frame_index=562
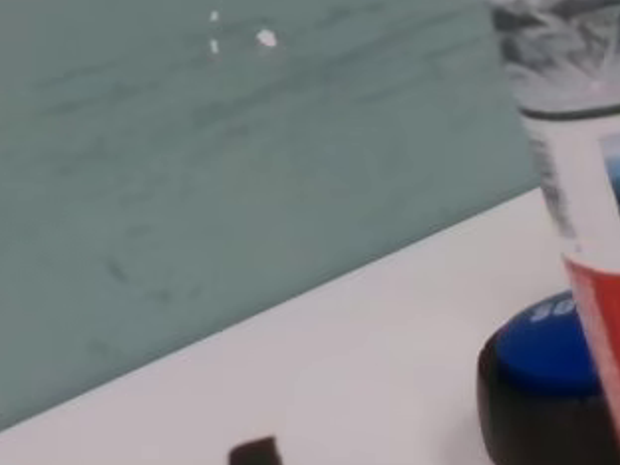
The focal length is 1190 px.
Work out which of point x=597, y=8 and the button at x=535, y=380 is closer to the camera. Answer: Closer: point x=597, y=8
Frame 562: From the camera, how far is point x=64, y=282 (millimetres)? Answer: About 538mm.
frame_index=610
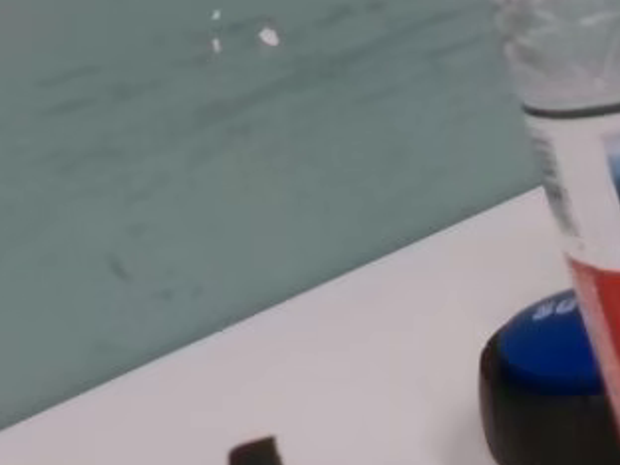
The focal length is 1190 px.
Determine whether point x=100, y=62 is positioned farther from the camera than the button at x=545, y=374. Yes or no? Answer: Yes.
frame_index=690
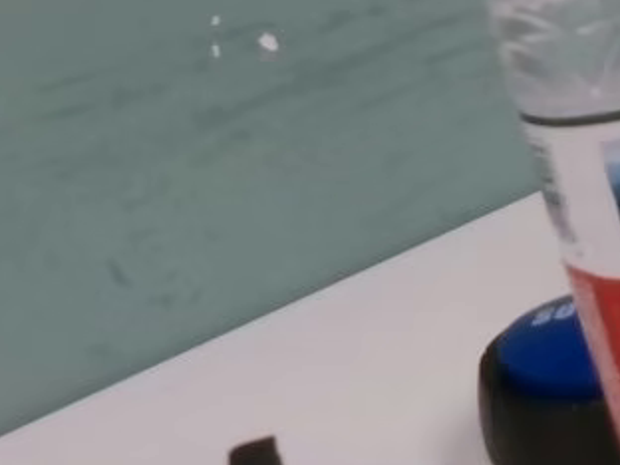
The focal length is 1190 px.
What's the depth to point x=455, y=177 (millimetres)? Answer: Depth: 615mm.
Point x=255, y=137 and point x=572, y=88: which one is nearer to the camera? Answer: The nearer one is point x=572, y=88.
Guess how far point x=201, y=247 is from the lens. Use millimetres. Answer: About 563mm from the camera.
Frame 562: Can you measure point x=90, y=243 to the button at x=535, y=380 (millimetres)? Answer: roughly 253mm
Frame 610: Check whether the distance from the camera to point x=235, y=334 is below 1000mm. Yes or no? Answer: Yes.
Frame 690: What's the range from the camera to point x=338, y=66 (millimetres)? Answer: The depth is 579mm.
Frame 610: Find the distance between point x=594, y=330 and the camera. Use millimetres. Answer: It's roughly 277mm from the lens.
